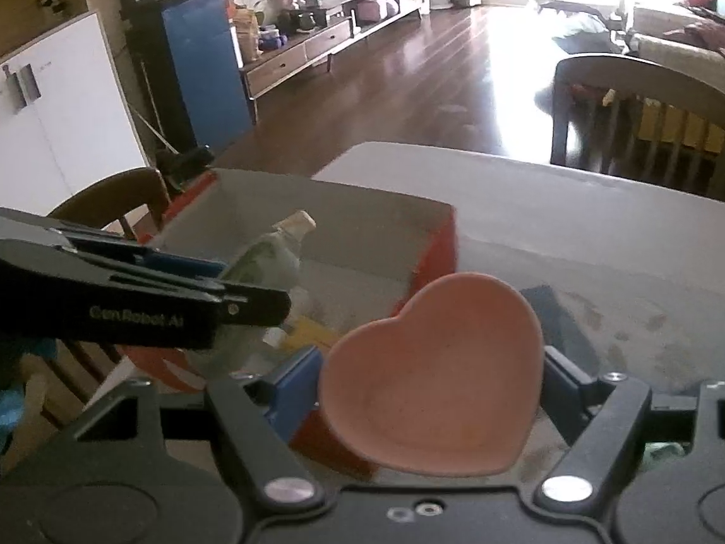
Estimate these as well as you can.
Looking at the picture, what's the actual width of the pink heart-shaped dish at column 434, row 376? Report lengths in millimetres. about 63 millimetres
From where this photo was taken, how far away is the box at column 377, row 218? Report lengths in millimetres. about 440 millimetres
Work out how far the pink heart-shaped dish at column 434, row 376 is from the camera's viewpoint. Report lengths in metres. about 0.13 metres
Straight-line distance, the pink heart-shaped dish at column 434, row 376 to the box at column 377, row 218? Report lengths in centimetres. about 32 centimetres
